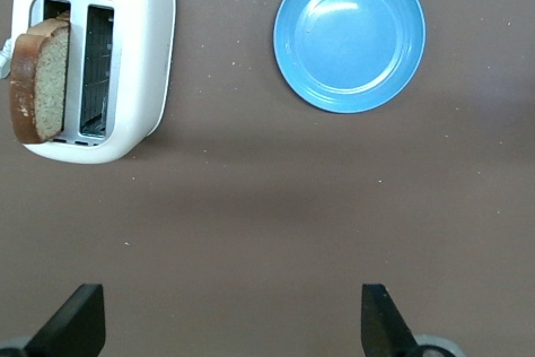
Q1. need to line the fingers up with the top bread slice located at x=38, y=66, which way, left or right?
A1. left

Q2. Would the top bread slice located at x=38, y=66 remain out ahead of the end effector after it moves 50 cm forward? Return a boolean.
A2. false

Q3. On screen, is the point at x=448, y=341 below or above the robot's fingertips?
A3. below

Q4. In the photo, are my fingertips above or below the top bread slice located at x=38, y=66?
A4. below

